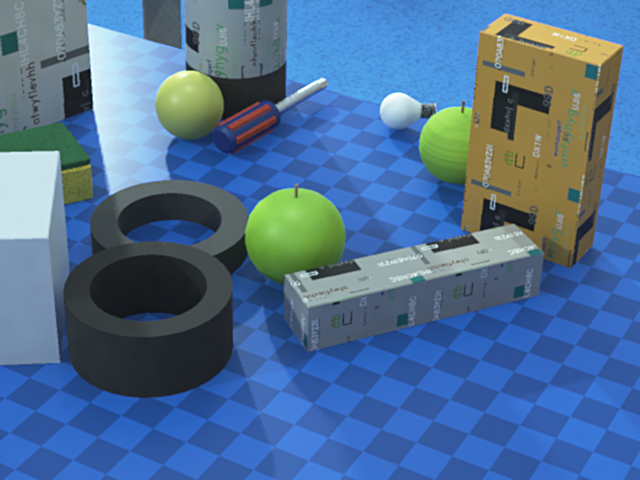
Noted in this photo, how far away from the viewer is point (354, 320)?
93.9 cm

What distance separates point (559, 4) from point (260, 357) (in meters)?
2.66

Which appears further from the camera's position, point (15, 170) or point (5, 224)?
point (15, 170)

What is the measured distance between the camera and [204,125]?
3.786ft

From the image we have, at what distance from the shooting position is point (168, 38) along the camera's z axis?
2.47m

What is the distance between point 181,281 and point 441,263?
17.8 centimetres

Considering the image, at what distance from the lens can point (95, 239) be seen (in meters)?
1.00

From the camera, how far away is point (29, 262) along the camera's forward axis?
87.6 centimetres

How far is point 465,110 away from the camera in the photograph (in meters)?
1.11

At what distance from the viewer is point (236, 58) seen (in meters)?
1.18

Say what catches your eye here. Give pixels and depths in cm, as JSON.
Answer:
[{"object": "box", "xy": [540, 134], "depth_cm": 99.2}, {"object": "screwdriver", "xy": [258, 120], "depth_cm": 116.7}]

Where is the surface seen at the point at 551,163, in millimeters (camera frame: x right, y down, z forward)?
(164, -54, 997)

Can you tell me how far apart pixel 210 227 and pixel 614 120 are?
2.01 m

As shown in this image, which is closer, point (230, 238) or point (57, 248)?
point (57, 248)

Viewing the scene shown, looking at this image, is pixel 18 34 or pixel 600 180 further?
pixel 18 34

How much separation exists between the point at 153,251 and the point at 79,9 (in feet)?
1.01

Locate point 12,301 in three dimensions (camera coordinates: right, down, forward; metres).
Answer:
(-0.194, 0.039, 0.890)

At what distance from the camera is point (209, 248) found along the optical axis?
3.269 feet
